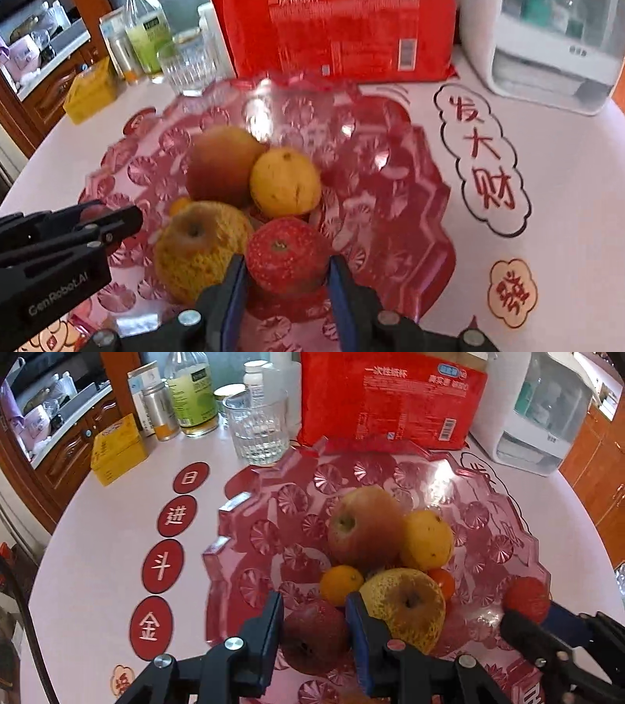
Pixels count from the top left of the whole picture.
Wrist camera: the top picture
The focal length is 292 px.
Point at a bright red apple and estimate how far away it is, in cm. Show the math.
Position in the image: (286, 255)
Edge pixels: (246, 248), (327, 267)
Size in the image = √((327 - 246)² + (267 - 248)²) = 83 px
Real size ≈ 3.2 cm
Depth = focal length × real size / size in the image = 292 × 3.2 / 83 = 11.3 cm
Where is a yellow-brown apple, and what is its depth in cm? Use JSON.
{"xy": [200, 244], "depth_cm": 16.1}
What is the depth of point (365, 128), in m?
0.220
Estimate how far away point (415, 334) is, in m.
0.069
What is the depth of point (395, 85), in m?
0.335
